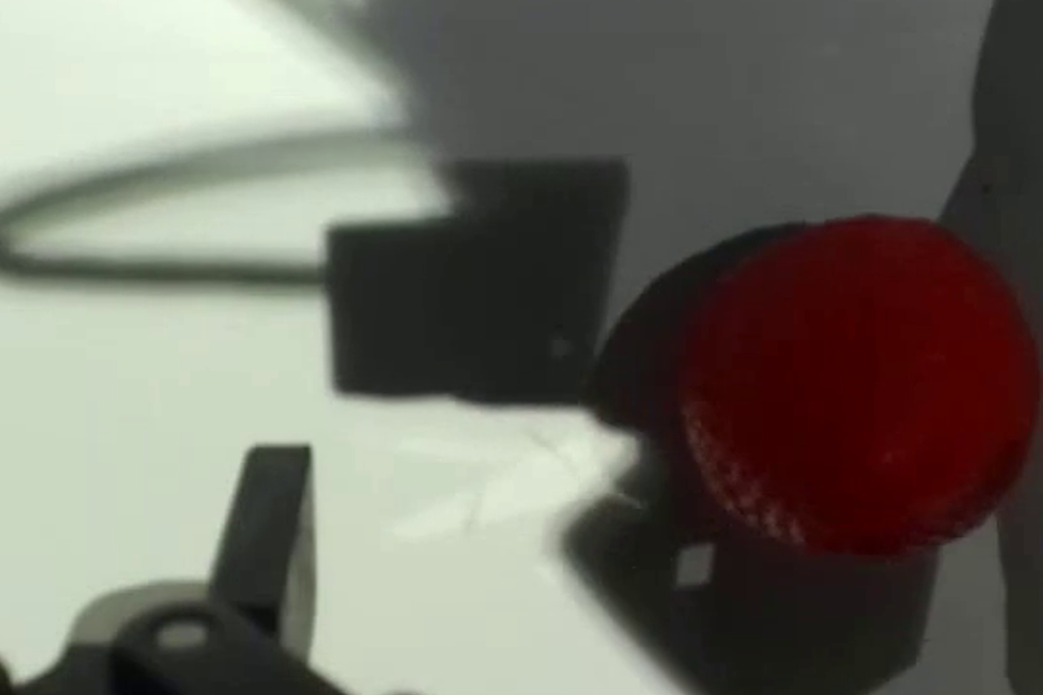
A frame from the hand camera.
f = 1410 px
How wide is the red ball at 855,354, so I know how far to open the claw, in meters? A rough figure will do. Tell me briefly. Just about 0.05m.
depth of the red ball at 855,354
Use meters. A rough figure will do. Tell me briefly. I'd estimate 0.17m.
